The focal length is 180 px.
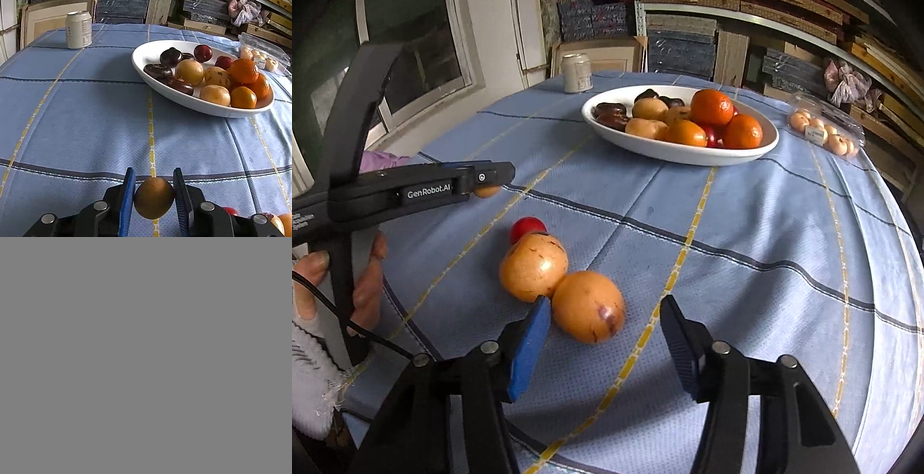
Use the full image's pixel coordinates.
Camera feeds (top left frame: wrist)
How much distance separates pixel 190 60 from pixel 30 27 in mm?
1400

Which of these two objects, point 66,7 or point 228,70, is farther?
point 66,7

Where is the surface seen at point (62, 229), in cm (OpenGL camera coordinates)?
(-4.1, -5.3, -6.5)

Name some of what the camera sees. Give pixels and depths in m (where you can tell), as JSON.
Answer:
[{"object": "drink can", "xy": [78, 29], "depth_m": 0.340}, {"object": "white oval bowl", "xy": [142, 59]}, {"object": "blue checked tablecloth", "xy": [68, 117], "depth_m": 0.206}, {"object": "small brown-yellow fruit", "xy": [154, 198], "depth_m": 0.102}]

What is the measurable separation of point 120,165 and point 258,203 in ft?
0.488

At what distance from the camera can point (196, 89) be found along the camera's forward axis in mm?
261

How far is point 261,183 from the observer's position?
157mm

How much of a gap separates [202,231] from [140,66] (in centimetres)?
23.8

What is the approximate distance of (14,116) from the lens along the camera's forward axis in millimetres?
195

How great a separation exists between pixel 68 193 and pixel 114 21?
4.439ft

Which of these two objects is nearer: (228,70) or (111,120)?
(111,120)

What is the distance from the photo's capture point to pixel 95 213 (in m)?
0.071

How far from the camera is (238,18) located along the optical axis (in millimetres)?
1017

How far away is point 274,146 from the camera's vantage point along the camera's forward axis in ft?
0.657

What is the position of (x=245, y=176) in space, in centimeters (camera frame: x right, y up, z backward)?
(11.0, -6.3, -16.4)

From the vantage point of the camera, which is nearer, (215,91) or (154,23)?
(215,91)

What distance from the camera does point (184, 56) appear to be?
307 mm

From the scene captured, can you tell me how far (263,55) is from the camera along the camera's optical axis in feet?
1.455
